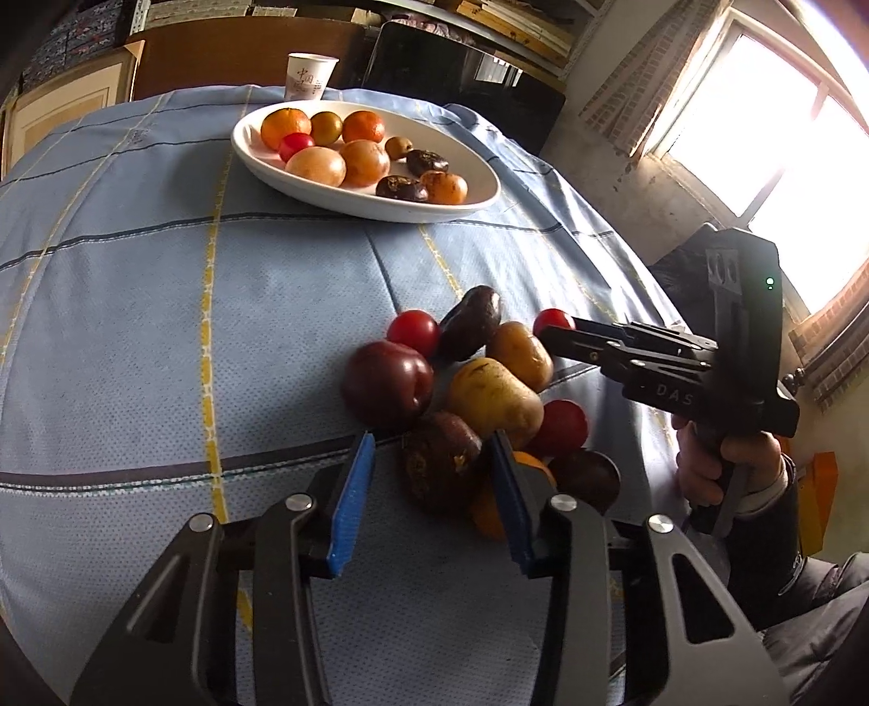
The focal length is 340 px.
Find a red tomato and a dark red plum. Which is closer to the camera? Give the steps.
Red tomato: at (553, 319), depth ≈ 20.9 cm
Dark red plum: at (387, 383), depth ≈ 12.7 cm
Comparison: 12.7 < 20.9
Answer: dark red plum
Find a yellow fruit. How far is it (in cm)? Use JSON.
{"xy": [495, 399], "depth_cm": 13.6}
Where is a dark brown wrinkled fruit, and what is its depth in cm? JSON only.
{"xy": [440, 459], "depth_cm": 11.8}
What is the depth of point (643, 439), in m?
0.21
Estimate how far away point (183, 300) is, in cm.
14.2
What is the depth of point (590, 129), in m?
1.22
